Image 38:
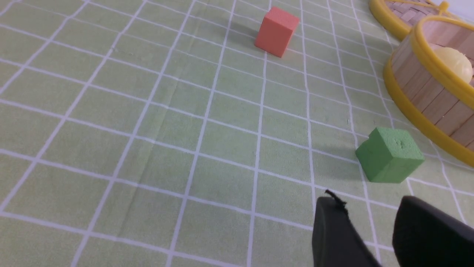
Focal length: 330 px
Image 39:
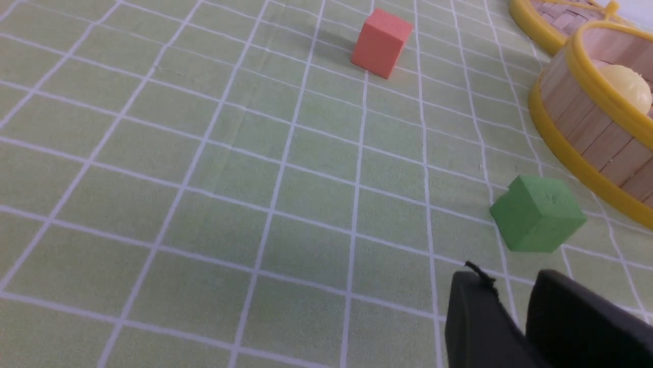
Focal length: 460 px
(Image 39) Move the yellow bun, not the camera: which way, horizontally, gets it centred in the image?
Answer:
left
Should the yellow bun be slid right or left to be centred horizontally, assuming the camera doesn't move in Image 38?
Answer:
left
